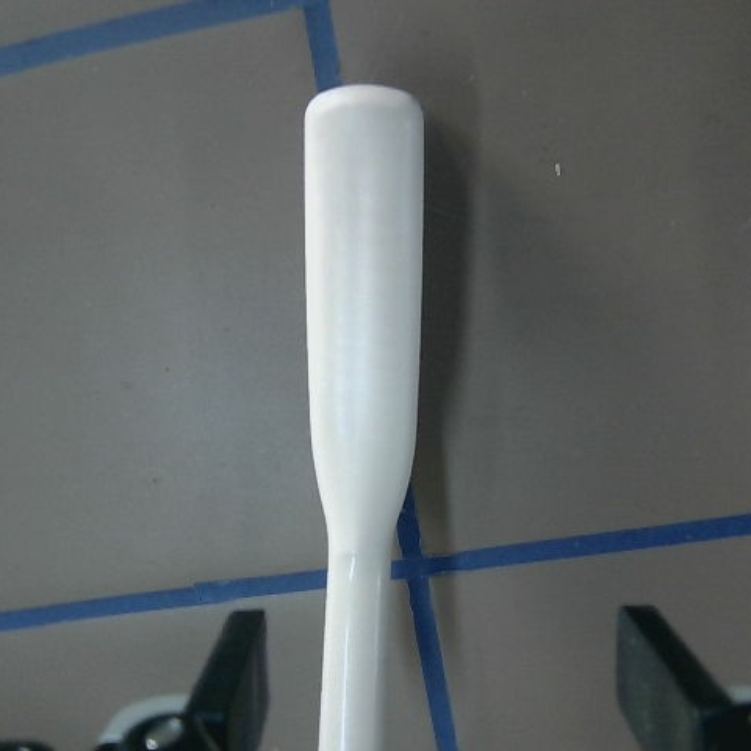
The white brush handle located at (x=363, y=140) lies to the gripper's left.
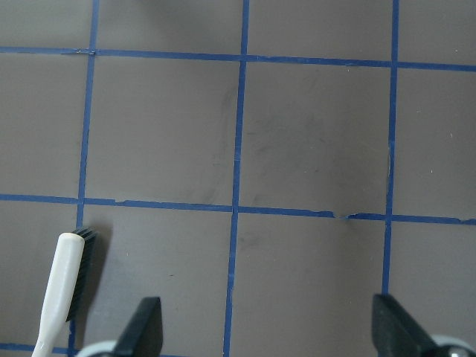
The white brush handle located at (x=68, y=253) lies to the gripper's left.
